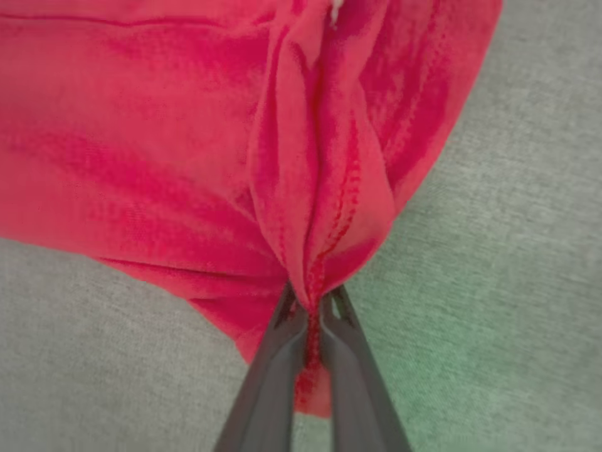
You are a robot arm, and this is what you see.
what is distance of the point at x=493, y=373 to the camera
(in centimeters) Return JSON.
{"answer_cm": 10.0}
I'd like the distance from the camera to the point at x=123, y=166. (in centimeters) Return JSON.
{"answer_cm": 10.6}
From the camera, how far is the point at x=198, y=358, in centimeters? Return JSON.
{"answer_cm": 11.6}
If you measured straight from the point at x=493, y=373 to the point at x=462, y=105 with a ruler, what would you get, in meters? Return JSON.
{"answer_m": 0.086}
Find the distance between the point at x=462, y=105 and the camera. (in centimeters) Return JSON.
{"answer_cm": 8.7}
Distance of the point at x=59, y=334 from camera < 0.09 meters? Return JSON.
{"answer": false}
